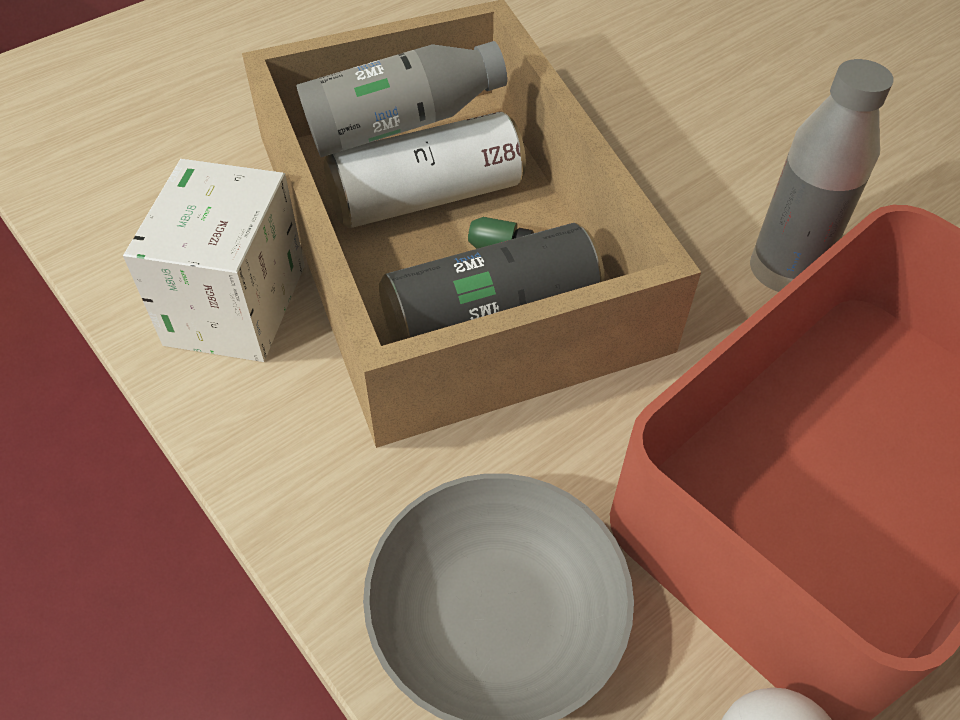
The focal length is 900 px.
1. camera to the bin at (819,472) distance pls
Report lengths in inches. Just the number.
20.3
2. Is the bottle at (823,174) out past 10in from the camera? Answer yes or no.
Yes.
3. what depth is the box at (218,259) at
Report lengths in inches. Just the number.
19.7
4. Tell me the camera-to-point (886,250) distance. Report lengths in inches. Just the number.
21.9
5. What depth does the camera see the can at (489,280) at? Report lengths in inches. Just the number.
21.1
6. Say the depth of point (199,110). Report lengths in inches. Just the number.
28.1
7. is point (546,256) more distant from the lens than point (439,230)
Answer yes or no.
No.
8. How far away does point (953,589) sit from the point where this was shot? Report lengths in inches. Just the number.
18.6
